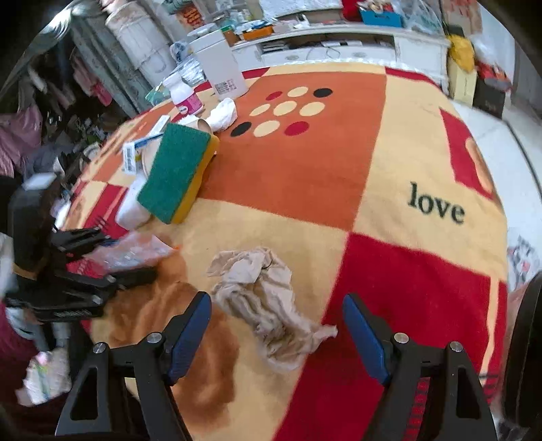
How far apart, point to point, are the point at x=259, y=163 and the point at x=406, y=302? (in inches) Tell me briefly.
They're about 7.1 in apart.
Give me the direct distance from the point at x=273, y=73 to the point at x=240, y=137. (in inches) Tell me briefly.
Estimated: 10.1 in.
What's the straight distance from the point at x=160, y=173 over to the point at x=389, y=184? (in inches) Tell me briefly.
Just about 8.6 in.
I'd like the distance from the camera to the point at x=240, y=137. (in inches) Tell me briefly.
Somewhere near 9.5 in.
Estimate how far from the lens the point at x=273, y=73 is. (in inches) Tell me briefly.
Roughly 13.6 in from the viewpoint.
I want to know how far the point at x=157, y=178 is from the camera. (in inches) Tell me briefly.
7.4 in, roughly.
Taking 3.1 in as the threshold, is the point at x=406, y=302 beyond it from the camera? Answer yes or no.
Yes.
